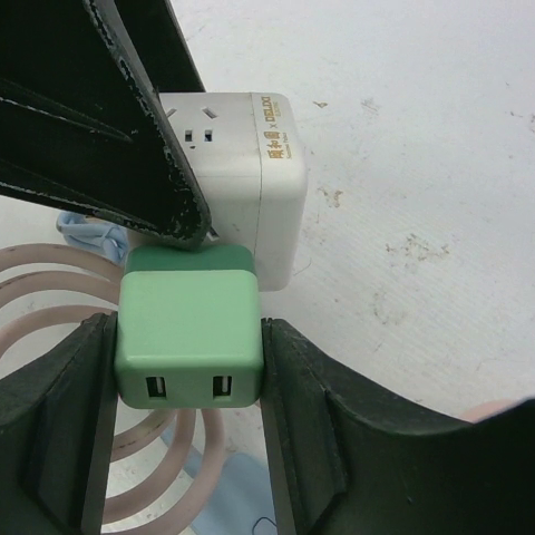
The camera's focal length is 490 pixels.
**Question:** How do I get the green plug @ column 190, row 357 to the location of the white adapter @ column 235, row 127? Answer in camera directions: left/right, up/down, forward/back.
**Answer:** 0.014 m to the right, then 0.068 m up, then 0.033 m forward

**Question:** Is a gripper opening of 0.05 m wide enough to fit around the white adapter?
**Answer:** yes

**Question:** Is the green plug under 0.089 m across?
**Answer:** yes

